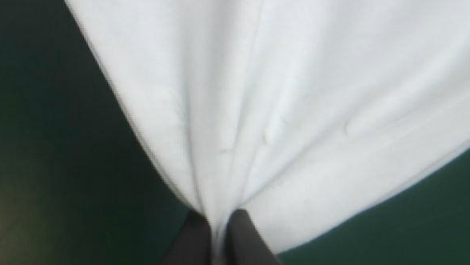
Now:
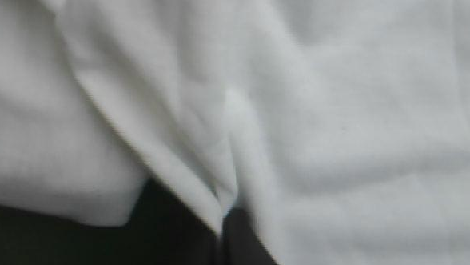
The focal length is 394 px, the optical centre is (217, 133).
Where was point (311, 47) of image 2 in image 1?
out of view
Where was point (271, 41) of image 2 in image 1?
out of view
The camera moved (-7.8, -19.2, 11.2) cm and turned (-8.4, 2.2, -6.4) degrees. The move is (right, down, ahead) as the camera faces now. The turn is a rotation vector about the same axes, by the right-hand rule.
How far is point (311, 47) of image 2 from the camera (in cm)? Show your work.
Match in image 1: out of view, so can't triangulate
Depth ≈ 12.1 cm
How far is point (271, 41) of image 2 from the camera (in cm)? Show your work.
Match in image 1: out of view, so can't triangulate
Depth ≈ 11.6 cm
